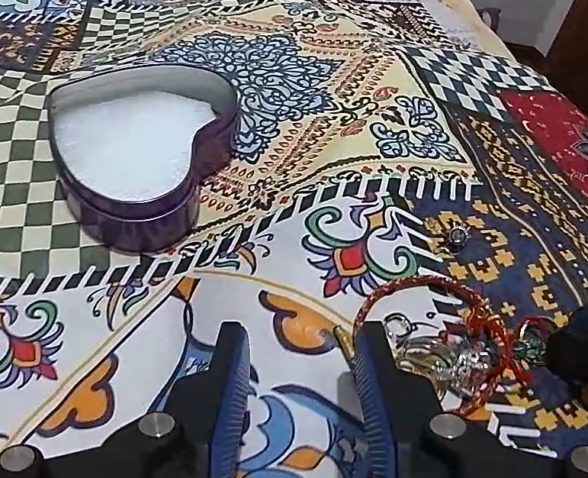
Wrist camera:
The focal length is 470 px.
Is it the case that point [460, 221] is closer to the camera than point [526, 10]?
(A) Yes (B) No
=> (A)
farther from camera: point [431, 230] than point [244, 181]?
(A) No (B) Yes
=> (A)
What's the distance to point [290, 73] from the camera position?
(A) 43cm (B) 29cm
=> (B)
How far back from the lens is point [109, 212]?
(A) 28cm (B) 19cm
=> (B)
